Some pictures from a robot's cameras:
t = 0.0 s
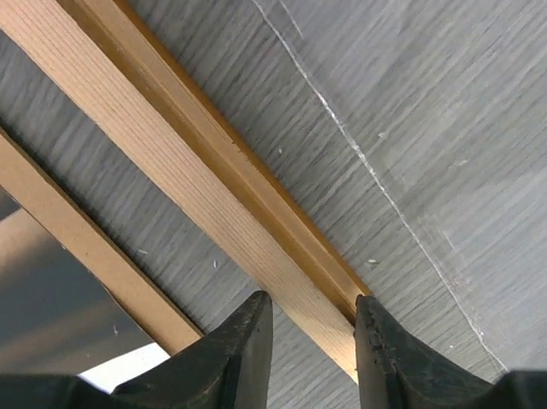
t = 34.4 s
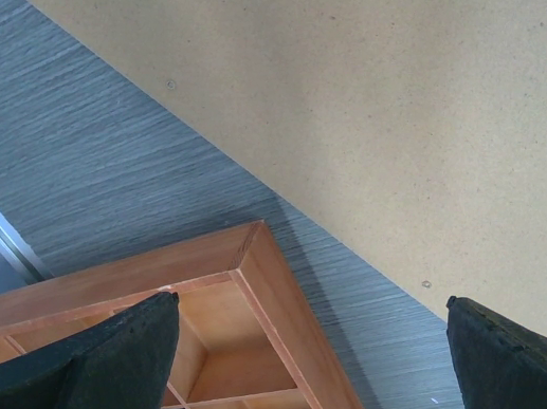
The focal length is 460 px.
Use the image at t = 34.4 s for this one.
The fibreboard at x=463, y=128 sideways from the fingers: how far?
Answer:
Compared with the fingertips, the fibreboard at x=463, y=128 sits off to the side by 71 millimeters right.
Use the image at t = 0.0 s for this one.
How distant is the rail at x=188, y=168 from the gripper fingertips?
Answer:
The rail at x=188, y=168 sits 58 millimeters from the gripper's fingertips.
